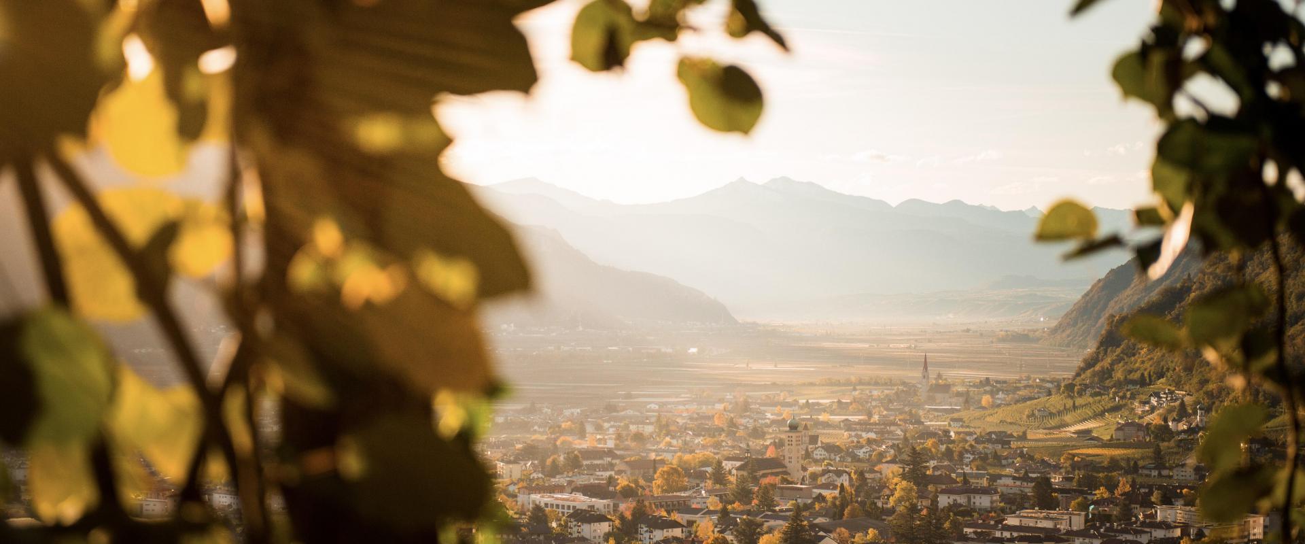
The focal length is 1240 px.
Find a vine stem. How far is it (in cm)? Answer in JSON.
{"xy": [158, 308], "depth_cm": 85.9}
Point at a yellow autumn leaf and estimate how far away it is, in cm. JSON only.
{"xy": [137, 226], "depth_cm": 87.0}
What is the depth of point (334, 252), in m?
0.86
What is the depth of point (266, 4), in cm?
86.4
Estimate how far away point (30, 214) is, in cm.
85.4
